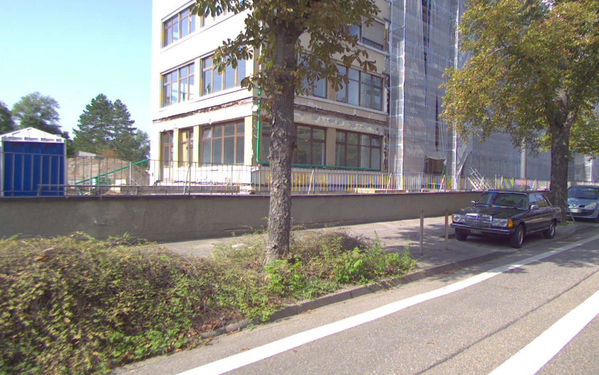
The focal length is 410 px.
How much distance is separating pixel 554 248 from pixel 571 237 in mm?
3616

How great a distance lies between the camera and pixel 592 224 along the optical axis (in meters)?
15.0

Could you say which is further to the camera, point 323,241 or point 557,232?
point 557,232

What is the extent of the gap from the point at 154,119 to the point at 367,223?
2264cm

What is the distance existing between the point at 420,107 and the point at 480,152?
1046 centimetres

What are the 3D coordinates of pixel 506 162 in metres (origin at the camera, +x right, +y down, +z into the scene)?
(20.83, -2.43, 40.42)

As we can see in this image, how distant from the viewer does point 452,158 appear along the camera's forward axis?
3642 centimetres

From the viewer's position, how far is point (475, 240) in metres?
11.3

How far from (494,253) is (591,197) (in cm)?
1188

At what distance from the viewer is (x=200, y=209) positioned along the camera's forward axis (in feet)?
31.3

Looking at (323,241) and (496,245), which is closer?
(323,241)

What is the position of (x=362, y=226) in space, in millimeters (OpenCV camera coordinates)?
(1923, 1149, 12407)

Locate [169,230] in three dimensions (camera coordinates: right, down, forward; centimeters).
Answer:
(-286, 90, 907)

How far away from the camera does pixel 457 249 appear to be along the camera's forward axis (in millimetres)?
9044

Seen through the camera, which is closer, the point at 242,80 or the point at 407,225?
the point at 242,80

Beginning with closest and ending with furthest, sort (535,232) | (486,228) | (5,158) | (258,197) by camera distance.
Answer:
(5,158) → (486,228) → (535,232) → (258,197)

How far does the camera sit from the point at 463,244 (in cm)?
972

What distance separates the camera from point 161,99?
30179 millimetres

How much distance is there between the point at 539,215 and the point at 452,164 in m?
26.5

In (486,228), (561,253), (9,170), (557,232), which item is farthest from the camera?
(557,232)

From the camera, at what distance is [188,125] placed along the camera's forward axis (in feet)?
87.8

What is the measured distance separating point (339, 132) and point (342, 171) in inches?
110

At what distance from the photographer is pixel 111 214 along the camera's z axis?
8.24m
